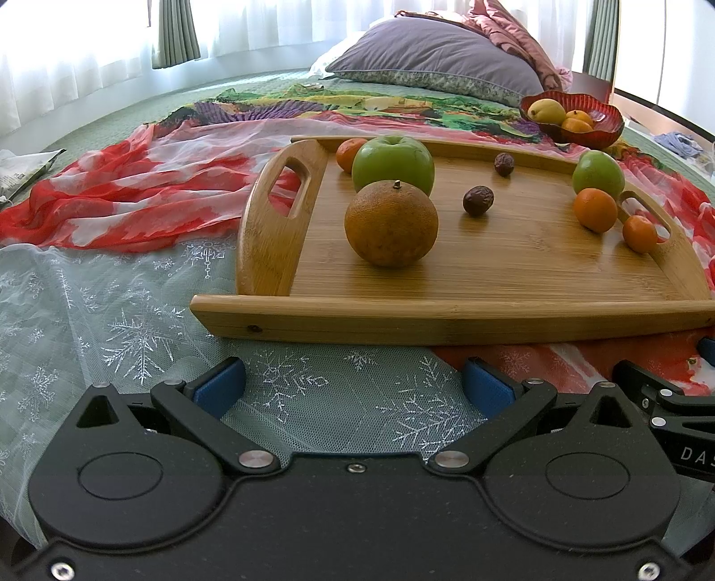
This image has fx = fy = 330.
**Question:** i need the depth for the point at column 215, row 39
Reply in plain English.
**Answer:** The point at column 215, row 39 sits about 49.6 inches away.

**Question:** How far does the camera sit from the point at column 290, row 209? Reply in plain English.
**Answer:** Close to 9.5 inches.

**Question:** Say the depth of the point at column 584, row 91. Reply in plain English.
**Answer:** That's 49.5 inches.

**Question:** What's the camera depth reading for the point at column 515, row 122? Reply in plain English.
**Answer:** Close to 19.6 inches.

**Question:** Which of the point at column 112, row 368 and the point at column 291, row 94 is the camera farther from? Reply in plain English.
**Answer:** Looks like the point at column 291, row 94.

